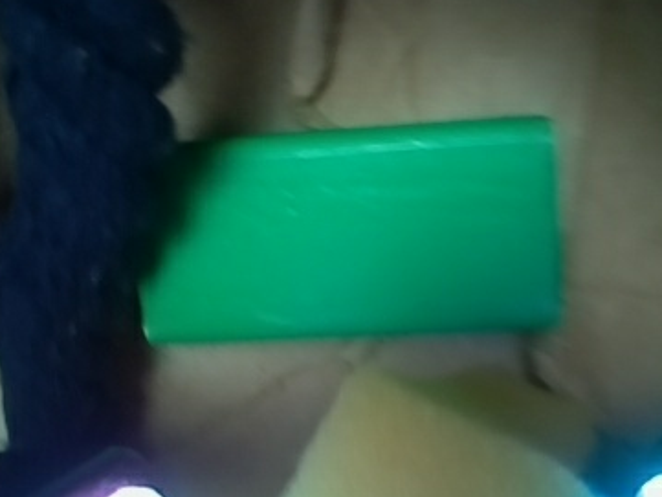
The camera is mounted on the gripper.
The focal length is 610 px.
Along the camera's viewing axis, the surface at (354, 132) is 9 centimeters out.
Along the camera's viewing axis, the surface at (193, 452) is 10 centimeters out.
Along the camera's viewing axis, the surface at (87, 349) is 9 centimeters out.
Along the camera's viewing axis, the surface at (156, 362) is 10 centimeters out.
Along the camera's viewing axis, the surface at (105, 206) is 7 centimeters out.
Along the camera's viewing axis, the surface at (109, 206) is 7 centimeters out.
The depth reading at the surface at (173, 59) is 6 centimeters.
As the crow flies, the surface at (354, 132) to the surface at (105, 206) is 3 centimeters.
